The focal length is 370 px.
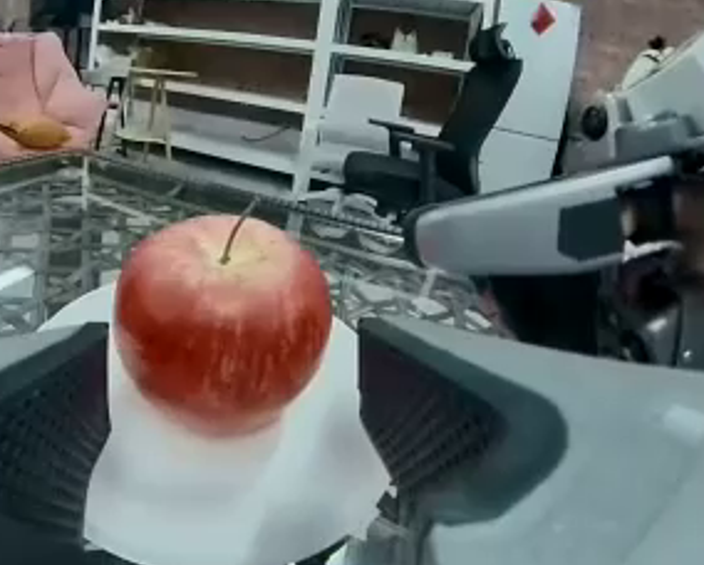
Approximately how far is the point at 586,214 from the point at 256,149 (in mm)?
2878

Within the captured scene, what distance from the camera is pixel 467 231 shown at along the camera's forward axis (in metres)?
0.134

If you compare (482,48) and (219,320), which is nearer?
(219,320)

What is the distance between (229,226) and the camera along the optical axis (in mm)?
137

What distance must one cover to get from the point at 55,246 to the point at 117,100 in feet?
8.625

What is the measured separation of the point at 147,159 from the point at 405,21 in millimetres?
2309

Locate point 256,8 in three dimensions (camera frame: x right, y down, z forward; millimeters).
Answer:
(-705, -2259, 2497)

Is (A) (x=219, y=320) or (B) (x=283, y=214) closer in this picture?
(A) (x=219, y=320)

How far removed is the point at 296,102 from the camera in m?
2.425

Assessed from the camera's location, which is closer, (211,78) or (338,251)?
(338,251)

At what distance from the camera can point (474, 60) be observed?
5.424 ft

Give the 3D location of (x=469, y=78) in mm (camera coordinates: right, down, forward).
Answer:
(635, -954, 1709)

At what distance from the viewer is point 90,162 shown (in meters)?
0.353

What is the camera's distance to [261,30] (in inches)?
101.84

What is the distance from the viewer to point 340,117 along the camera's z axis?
2279 mm

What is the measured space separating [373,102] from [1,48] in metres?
2.167

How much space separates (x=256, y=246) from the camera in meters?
0.131

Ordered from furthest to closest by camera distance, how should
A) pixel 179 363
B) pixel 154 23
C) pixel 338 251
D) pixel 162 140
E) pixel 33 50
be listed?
pixel 154 23 → pixel 162 140 → pixel 33 50 → pixel 338 251 → pixel 179 363

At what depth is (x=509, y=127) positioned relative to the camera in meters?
2.295

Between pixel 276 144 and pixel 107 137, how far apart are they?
1.381 meters

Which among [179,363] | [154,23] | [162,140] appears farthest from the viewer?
[154,23]

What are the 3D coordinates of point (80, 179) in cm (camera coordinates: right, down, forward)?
(-28.2, -9.2, 31.8)

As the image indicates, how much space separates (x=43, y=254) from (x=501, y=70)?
1716 mm
